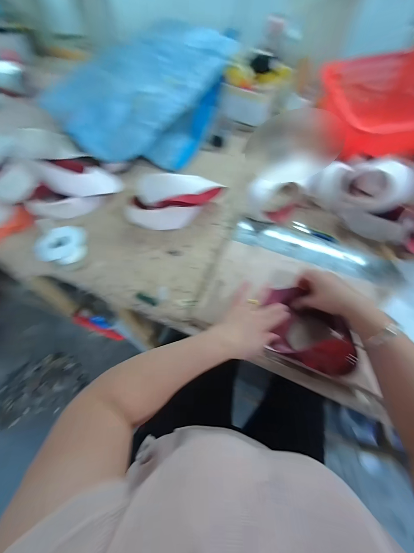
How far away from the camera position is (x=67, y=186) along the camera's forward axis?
0.60 meters

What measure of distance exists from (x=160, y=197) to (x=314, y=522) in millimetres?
580

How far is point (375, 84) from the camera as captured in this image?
32.17 inches

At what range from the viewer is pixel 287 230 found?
585 millimetres

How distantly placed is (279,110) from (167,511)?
3.175 ft

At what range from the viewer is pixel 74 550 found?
14.9 centimetres

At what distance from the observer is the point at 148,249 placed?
1.818 feet

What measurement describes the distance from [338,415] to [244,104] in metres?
1.19

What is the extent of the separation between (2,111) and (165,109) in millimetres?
664

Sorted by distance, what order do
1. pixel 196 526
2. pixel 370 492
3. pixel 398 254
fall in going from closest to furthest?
pixel 196 526
pixel 398 254
pixel 370 492

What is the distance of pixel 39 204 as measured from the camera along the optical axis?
0.56 meters

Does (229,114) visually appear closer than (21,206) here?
No

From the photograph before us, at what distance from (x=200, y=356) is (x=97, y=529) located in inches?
7.68

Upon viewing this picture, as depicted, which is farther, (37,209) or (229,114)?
(229,114)

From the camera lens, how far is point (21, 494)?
19.5 cm

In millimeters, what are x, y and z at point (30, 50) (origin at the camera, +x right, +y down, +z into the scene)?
(-792, -1010, 1025)

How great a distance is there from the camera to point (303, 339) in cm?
42.4

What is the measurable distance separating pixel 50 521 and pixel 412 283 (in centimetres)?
60.6

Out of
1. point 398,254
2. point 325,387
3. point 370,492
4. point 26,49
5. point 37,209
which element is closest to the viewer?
point 325,387

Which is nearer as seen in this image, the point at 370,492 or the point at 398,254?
the point at 398,254

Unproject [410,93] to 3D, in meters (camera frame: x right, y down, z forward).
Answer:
(0.680, -0.610, 0.765)

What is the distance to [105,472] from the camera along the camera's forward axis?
0.758 feet

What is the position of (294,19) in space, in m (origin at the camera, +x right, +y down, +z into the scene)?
(0.295, -0.866, 0.774)
